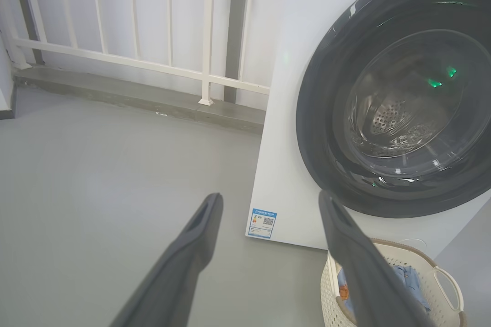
Compared with the basket located at (447,316), is the slanted warning sticker located at (264,217) on the right or the left in the picture?
Answer: left
where is the basket located at (447,316) relative to the washing machine located at (418,83) in camera left/right, up/down, forward/back terms? Give it in inches.
Answer: right by 3.6 inches / down by 19.7 inches / forward by 1.4 inches
The slanted warning sticker located at (264,217) remains still. In the picture, must the washing machine located at (418,83) travel down or up to get to it?
Answer: down
Does the slanted warning sticker located at (264,217) have a width above 1 inch?
Answer: yep
